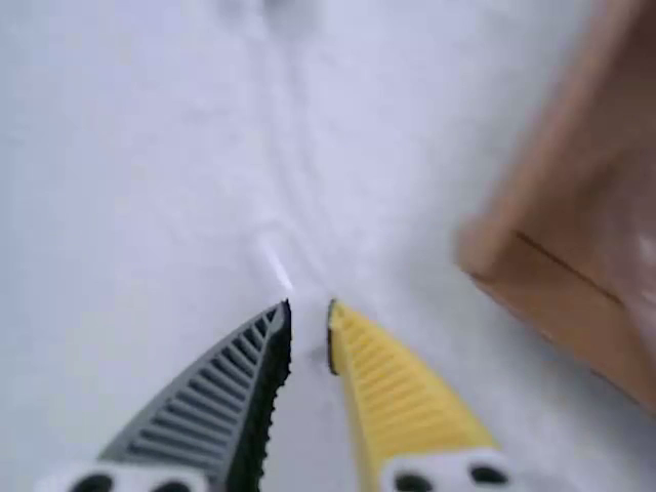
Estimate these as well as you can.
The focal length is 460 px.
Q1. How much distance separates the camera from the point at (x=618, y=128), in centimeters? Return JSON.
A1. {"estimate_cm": 11.4}

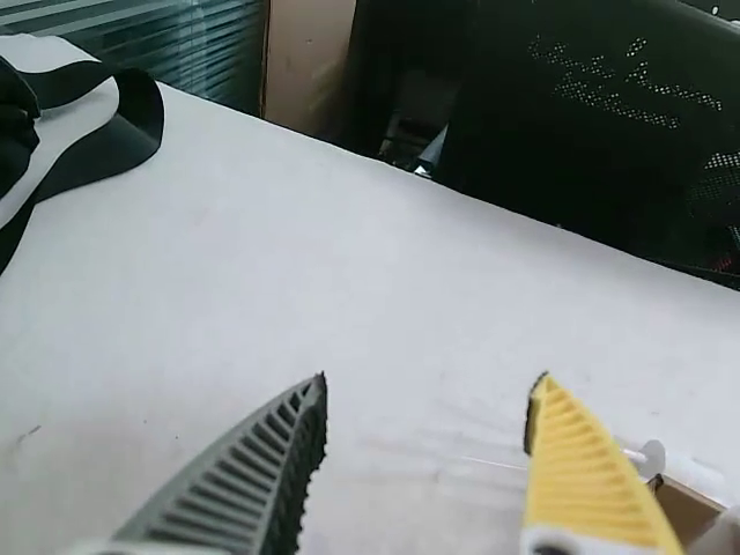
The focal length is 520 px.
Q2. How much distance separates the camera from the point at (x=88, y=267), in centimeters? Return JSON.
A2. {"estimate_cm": 30.9}

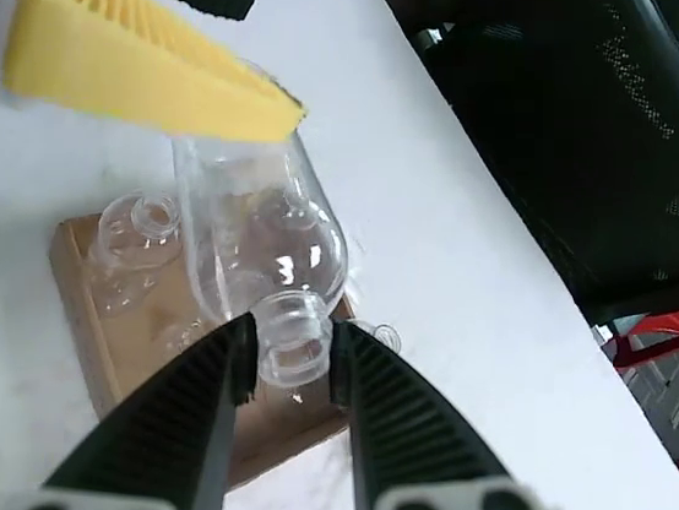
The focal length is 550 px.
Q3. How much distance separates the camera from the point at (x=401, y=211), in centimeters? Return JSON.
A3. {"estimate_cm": 45.9}

